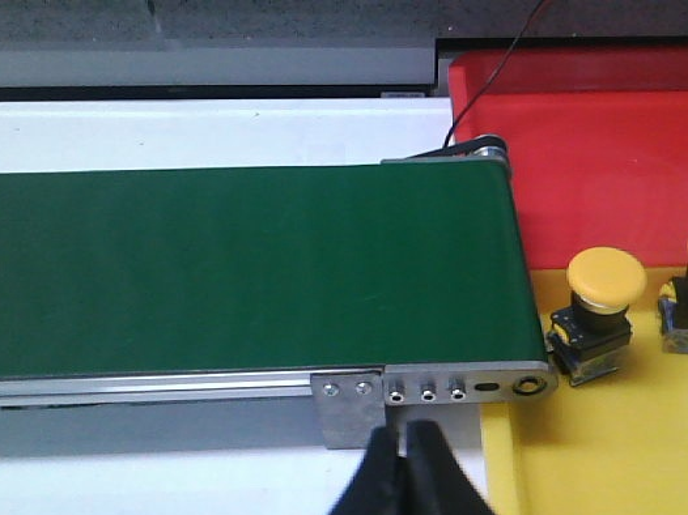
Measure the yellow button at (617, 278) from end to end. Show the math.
Real size ≈ 3.7 cm
Edges: (568, 278), (645, 278)
Apparent size = 645 - 568 = 77 px
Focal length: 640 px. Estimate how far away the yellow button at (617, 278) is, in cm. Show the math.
Distance = focal length * real size / apparent size = 640 * 3.7 / 77 = 30.8 cm
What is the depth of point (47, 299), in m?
0.322
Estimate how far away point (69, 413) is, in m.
0.360
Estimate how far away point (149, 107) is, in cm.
55.9
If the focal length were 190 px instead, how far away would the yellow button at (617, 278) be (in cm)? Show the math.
Distance = focal length * real size / apparent size = 190 * 3.7 / 77 = 9.1 cm
